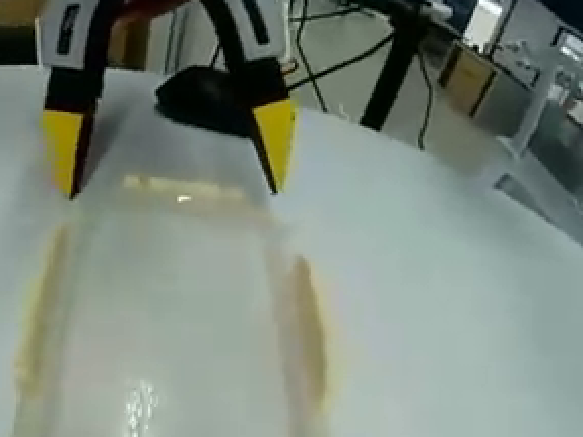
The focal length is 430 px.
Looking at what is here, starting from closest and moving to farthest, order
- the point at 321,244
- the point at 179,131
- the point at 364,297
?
1. the point at 364,297
2. the point at 321,244
3. the point at 179,131

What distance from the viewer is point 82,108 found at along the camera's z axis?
7.26 inches

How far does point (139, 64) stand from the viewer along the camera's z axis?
65.31 inches

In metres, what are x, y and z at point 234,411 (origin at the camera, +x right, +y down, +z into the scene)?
(-0.019, 0.071, 0.146)

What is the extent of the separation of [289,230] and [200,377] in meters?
0.112

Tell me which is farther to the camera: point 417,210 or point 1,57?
point 1,57

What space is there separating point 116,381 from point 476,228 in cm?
32.6

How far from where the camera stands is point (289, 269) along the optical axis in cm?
21.9

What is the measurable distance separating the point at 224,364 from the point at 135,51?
5.663 ft

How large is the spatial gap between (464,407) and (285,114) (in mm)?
168

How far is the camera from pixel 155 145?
271 mm

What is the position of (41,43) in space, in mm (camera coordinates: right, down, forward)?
(-107, -94, 171)

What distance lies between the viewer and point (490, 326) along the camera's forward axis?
26.0 centimetres

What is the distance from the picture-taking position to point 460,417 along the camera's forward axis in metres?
0.190

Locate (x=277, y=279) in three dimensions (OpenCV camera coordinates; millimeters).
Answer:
(-7, 30, 210)

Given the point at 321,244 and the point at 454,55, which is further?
the point at 454,55

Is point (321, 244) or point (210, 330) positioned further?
point (321, 244)

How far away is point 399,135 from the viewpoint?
95.24 inches

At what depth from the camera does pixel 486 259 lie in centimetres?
32.6

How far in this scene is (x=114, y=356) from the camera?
5.70 inches

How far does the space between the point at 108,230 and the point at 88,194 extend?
3.3cm

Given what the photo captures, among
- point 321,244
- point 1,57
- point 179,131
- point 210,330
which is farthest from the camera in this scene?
point 1,57

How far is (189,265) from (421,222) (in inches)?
7.59
